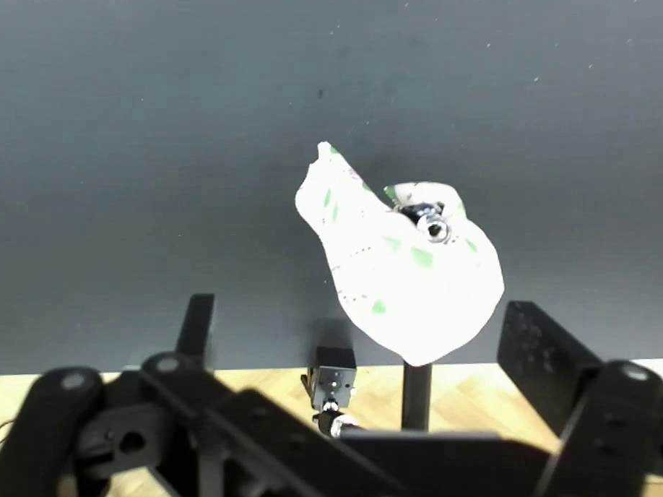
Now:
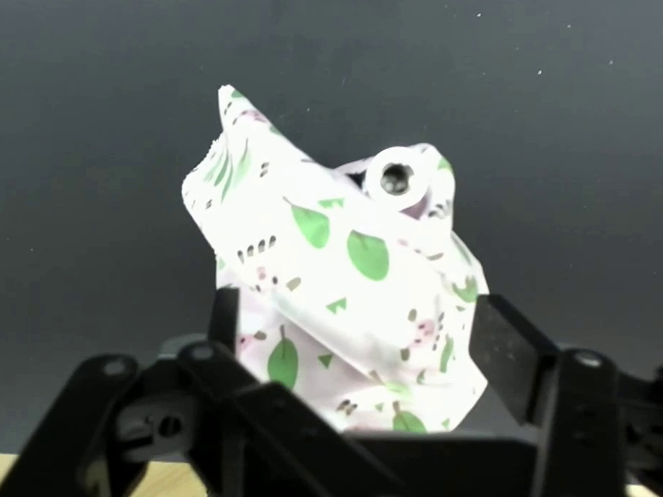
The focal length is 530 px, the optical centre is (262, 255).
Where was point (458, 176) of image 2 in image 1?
[480, 156]
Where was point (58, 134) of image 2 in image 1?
[194, 157]
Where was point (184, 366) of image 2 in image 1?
on the gripper
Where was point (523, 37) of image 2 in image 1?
[523, 55]
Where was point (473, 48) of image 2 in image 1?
[485, 66]
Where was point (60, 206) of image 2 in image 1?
[198, 204]
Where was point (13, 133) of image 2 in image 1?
[164, 160]
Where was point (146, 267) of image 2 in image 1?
[259, 239]
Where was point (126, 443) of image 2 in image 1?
on the gripper
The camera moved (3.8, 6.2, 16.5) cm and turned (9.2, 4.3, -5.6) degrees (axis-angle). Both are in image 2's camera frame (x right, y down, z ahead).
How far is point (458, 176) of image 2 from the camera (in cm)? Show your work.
In image 1: (480, 156)
Lens distortion: small
Corrected for the turn = (480, 156) rotated by (-9.2, -4.3, 5.6) degrees = (436, 262)
Parallax in y = 262 - 176 = 86 px
Pixels from centre = 262 - 255 = 7 px
Depth = (focal length * move down - pixels from centre * move ahead) / parallax = (530 * 6.2 - 7 * 16.5) / 86 = (3286 - 115.5) / 86 = 3170.5 / 86 = 36.9 cm
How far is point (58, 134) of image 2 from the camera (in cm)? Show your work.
In image 1: (194, 157)
Lens distortion: small
Corrected for the turn = (194, 157) rotated by (-9.2, -4.3, 5.6) degrees = (160, 234)
Parallax in x = 160 - 58 = 102 px
Pixels from centre = 160 - 262 = -102 px
Depth = (focal length * move right - pixels from centre * move ahead) / parallax = (530 * 3.8 - (-102) * 16.5) / 102 = (2014 - (-1683)) / 102 = 3697 / 102 = 36.2 cm
